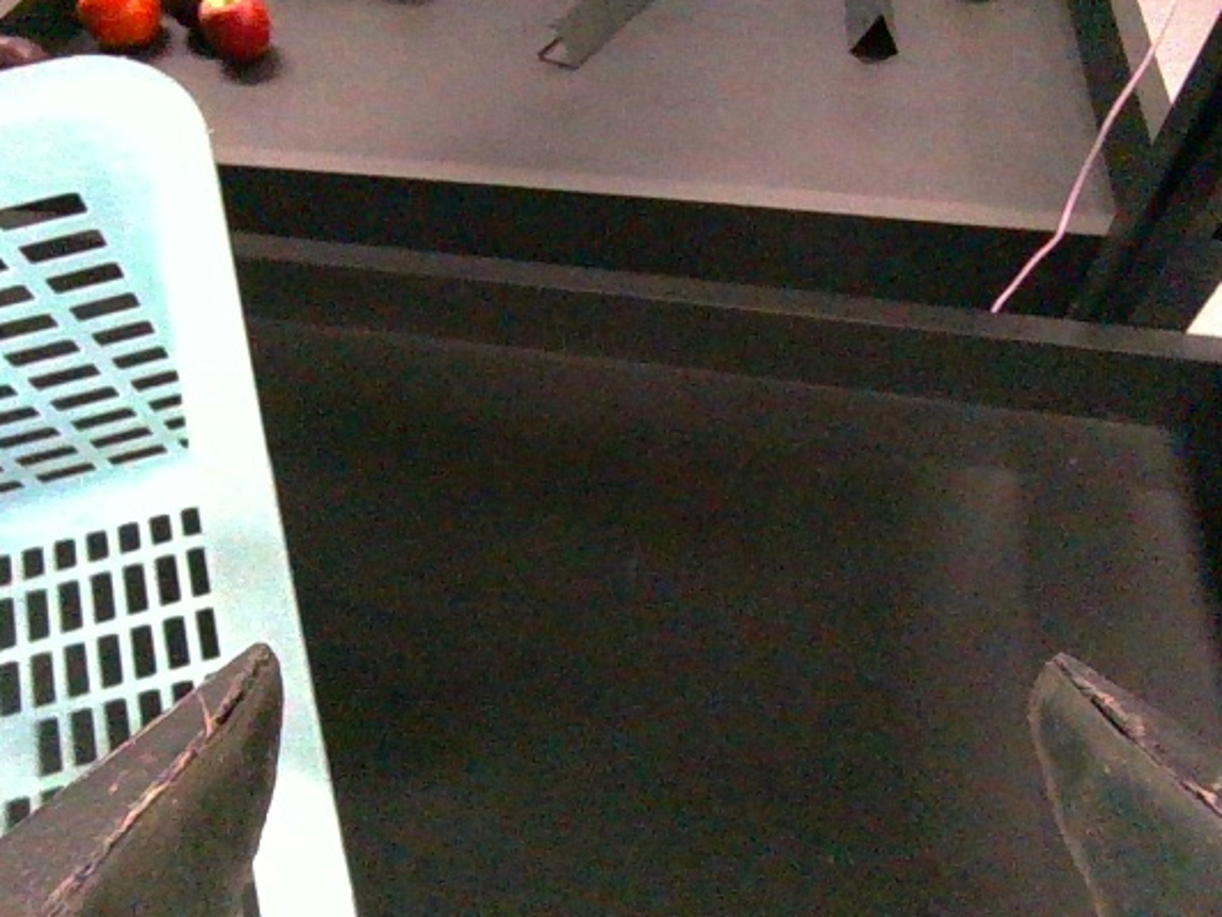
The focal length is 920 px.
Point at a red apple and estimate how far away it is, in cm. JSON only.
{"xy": [230, 14], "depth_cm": 98.9}
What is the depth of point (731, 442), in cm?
67.1
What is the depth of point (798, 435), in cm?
67.2
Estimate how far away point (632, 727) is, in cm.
54.5
